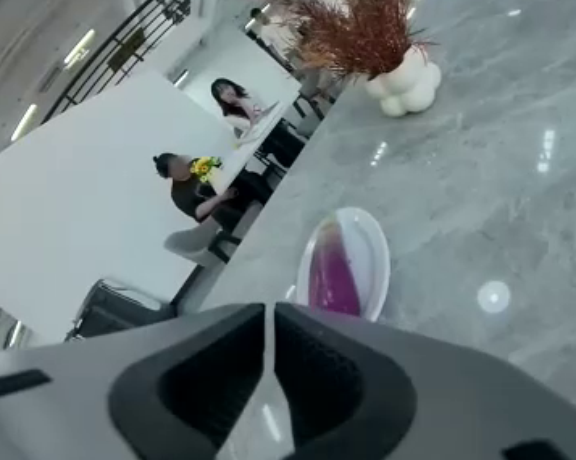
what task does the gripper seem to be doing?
It looks to be either reaching for the purple item on the white plate or backing off after placing it there.

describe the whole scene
The view is tilted, with dark gripper jaws at the bottom and a glossy grey marbled surface holding a white plate with a purple object and a bubbly white vase of reddish-brown dried plants. Behind it, people sit at a white table with yellow flowers near it, next to a large white wall. A dark railing and ceiling lights show at the upper left.

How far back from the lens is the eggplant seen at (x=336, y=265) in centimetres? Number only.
25.3

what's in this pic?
A gripper's view over a shiny grey marble-look counter with a purple item on a white oval plate, a white vase of reddish dried stems, and people seated in the background.

